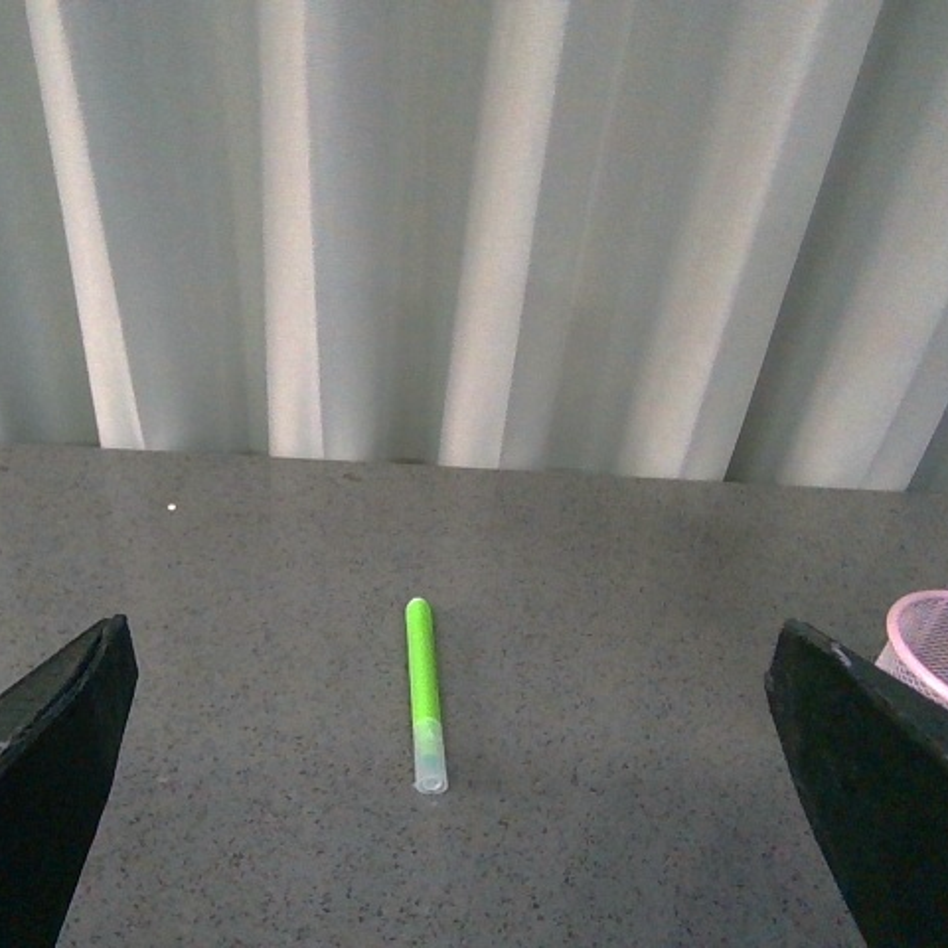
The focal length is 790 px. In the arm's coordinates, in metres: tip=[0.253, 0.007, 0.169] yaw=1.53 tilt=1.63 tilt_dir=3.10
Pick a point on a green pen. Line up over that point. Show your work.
Green pen: pixel (423, 676)
Spot straight below the gripper: below the image
Error right in the image: about 0.026 m
Error up in the image: about 0.269 m
Image right, in the arm's axes = (cos(yaw), sin(yaw)) = (cos(1.53), sin(1.53)) = (0.041, 0.999)
Image up, in the arm's axes = (-sin(yaw), cos(yaw)) = (-0.999, 0.041)
Move = error right * image right + error up * image up = 0.026 * (0.041, 0.999) + 0.269 * (-0.999, 0.041) = (-0.268, 0.037) m
Target = tip + move = (0.253, 0.007) + (-0.268, 0.037) = (-0.015, 0.044) m
Length of the move = sqrt((-0.268)^2 + 0.037^2) = 0.271 m
Lined up already (within 0.02 m)? 0.271 >= 0.02, so no
